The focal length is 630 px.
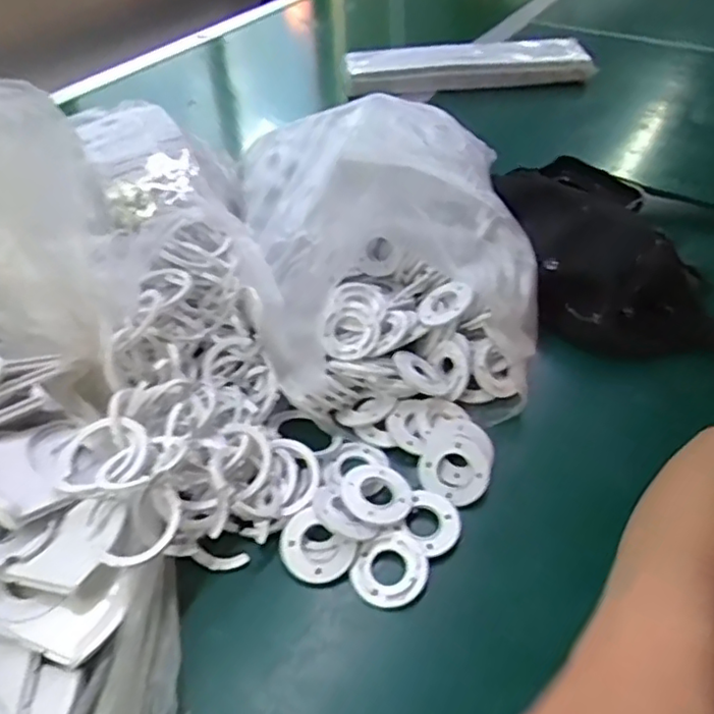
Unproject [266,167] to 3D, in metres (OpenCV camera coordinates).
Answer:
(-0.086, -0.180, 0.589)

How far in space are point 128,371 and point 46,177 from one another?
0.16 m

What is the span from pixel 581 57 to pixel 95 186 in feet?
2.75

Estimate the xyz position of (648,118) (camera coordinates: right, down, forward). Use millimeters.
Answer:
(412, -337, 875)

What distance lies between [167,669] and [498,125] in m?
0.94

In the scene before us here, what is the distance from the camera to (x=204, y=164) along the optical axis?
2.058 feet

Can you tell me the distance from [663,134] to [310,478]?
0.78 metres

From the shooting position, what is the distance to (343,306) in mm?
470

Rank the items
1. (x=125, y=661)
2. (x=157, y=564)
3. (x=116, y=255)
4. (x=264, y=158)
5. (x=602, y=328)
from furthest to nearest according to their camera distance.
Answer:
(x=264, y=158) > (x=602, y=328) > (x=116, y=255) > (x=157, y=564) > (x=125, y=661)

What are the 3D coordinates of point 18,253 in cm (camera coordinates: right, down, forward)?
(-21.9, -6.7, 40.4)

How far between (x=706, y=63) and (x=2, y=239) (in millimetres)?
1301

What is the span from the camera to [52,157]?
454 millimetres

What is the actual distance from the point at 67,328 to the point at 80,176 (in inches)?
5.07

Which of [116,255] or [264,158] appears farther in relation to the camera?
[264,158]

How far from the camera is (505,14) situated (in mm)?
2230

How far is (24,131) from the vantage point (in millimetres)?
446

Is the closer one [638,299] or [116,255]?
[116,255]

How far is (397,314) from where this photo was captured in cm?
47.3

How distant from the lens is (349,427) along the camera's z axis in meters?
0.45

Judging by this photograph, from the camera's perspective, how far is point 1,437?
373 millimetres

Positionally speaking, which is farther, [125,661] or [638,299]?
[638,299]

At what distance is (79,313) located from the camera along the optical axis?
416 millimetres

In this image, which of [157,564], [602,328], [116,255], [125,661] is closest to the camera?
[125,661]
